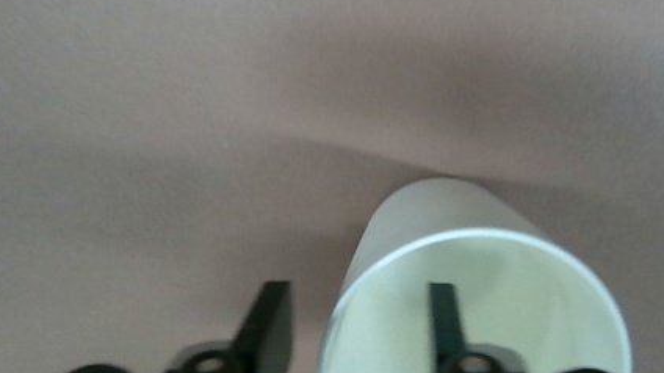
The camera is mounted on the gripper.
how far forward must the claw go to be level with the cup
(in mm)

45 mm.

In which direction and by how much should the end effector translate sideways to align with the cup (mm)?

59 mm right.

